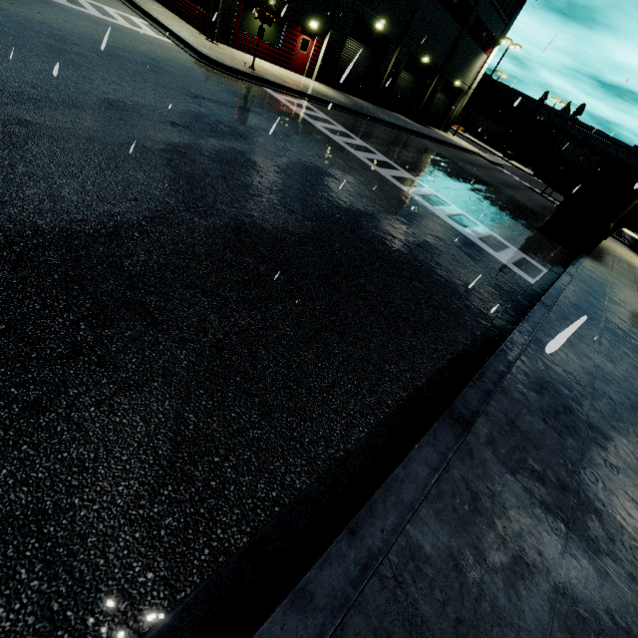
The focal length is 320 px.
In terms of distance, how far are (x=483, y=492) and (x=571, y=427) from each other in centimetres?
249

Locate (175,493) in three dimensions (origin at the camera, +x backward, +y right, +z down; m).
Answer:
(-2.38, -1.07, 1.31)

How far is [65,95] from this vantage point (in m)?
6.32

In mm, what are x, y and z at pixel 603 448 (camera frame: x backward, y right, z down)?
(-4562, 4071, 1846)

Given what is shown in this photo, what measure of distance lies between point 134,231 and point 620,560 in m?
6.71

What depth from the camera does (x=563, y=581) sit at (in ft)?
9.30

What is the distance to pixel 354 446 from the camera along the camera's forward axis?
3209 millimetres

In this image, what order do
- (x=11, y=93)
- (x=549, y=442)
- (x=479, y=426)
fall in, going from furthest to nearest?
(x=11, y=93) > (x=549, y=442) > (x=479, y=426)

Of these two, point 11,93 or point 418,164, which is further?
point 418,164

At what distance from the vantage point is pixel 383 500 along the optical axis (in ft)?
8.78

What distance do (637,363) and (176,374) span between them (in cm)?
1016

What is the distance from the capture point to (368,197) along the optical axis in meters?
9.41

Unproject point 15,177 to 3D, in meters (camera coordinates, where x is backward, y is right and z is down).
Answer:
(-4.10, -3.90, -1.81)

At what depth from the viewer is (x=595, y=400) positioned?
5496 millimetres

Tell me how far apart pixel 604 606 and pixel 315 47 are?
2835 centimetres

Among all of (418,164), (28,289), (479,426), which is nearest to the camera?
(28,289)

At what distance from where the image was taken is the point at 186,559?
2148 mm

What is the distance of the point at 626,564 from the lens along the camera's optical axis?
3.25 meters

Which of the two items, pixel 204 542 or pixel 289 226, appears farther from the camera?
pixel 289 226

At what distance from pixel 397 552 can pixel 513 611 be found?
1.04 m

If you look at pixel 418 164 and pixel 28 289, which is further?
pixel 418 164

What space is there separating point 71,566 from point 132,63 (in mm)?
12615

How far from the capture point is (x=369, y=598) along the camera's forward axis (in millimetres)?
2172
